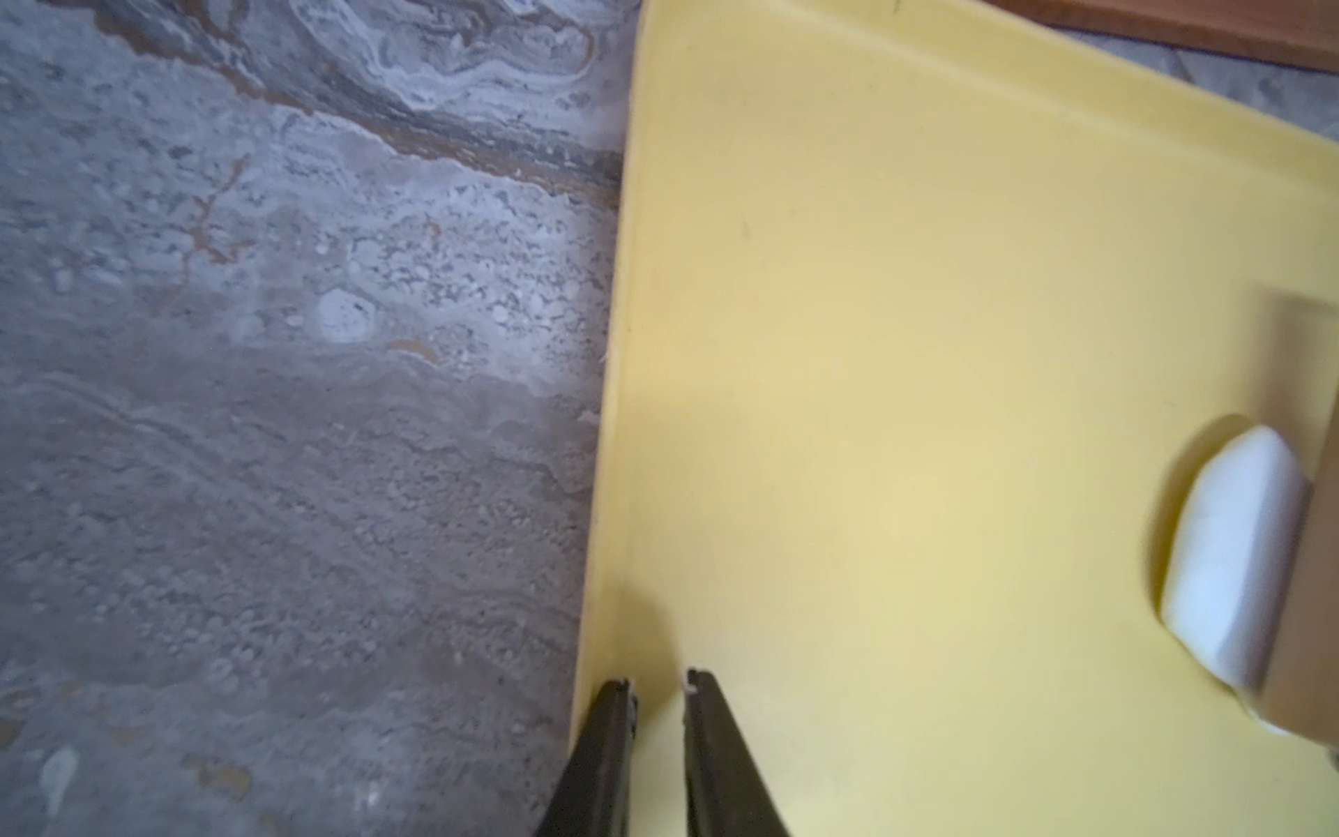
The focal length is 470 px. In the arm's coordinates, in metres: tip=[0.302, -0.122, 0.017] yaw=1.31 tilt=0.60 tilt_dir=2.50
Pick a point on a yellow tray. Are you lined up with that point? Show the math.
Yellow tray: pixel (973, 257)
Going straight down, the gripper lands at: (655, 688)
Gap right in the picture ≈ 0.088 m
Gap up in the picture ≈ 0.095 m
Picture right, in the arm's axes = (cos(yaw), sin(yaw)) = (cos(1.31), sin(1.31)) = (0.258, 0.966)
Picture up, in the arm's axes = (-sin(yaw), cos(yaw)) = (-0.966, 0.258)
Move = gap right × picture right + gap up × picture up = 0.088 × (0.258, 0.966) + 0.095 × (-0.966, 0.258) = (-0.069, 0.110) m
Goal = tip + move = (0.302, -0.122) + (-0.069, 0.110) = (0.233, -0.012) m
Length of the move = √((-0.069)² + 0.110²) = 0.130 m
Lined up (within 0.02 m)? 0.130 ≥ 0.02, so no
